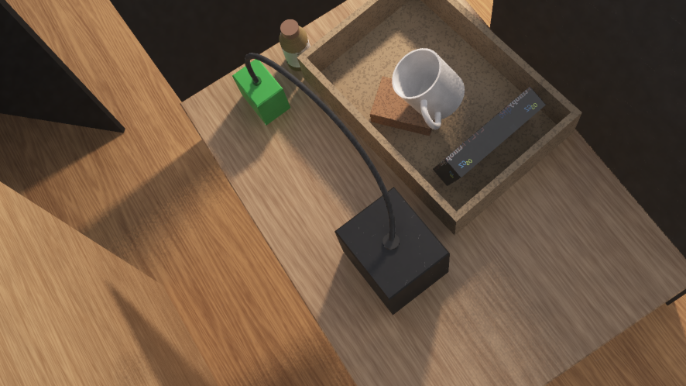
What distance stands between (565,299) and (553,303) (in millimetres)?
18

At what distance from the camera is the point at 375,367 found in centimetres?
115.1

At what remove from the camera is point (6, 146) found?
218.7 cm

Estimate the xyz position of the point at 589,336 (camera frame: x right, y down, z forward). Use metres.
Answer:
(0.365, 0.211, 1.130)

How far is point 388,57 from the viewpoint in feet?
4.318

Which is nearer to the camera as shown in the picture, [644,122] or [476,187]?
[476,187]

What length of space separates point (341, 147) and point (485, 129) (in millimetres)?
253

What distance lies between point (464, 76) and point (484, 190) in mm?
241

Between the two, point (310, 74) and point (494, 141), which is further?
point (310, 74)

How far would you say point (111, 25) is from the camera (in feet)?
7.491

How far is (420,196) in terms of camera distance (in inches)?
47.81

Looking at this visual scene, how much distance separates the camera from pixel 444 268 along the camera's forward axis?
44.77 inches

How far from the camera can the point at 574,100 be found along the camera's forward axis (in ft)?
5.399

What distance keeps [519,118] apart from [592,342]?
1.140ft

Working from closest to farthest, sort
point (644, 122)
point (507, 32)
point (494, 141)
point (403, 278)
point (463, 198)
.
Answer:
1. point (403, 278)
2. point (494, 141)
3. point (463, 198)
4. point (644, 122)
5. point (507, 32)

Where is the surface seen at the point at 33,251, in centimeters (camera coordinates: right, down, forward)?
(-48.5, 9.2, 119.7)

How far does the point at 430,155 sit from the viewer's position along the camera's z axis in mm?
1249

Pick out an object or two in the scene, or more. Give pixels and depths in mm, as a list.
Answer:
- box (488, 136): 1141 mm
- mug (421, 78): 1237 mm
- bottle (293, 43): 1251 mm
